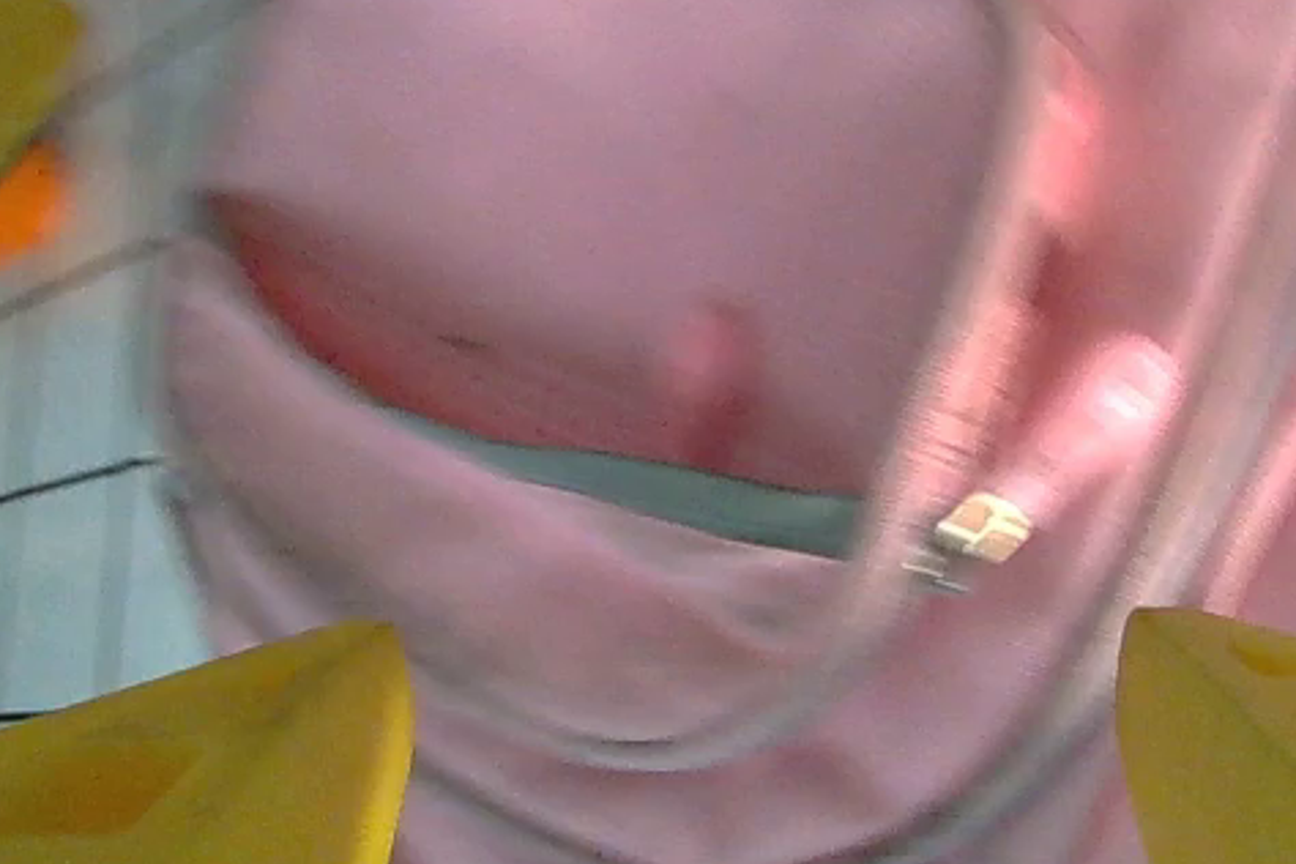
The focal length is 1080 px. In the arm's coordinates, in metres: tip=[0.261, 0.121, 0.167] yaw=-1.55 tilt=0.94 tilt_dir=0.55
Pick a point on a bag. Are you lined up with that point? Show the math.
Bag: pixel (717, 258)
Where the gripper would land if lowered vertically: (1098, 646)
Offset right in the picture ≈ -0.051 m
Offset up in the picture ≈ 0.066 m
Picture right, in the arm's axes = (cos(yaw), sin(yaw)) = (cos(-1.55), sin(-1.55)) = (0.021, -1.000)
Picture up, in the arm's axes = (-sin(yaw), cos(yaw)) = (1.000, 0.021)
Move = offset right * picture right + offset up * picture up = -0.051 * (0.021, -1.000) + 0.066 * (1.000, 0.021) = (0.065, 0.052) m
Goal = tip + move = (0.261, 0.121) + (0.065, 0.052) = (0.326, 0.173) m
Length of the move = sqrt(0.065^2 + 0.052^2) = 0.083 m
Lined up (within 0.02 m)? 0.083 >= 0.02, so no
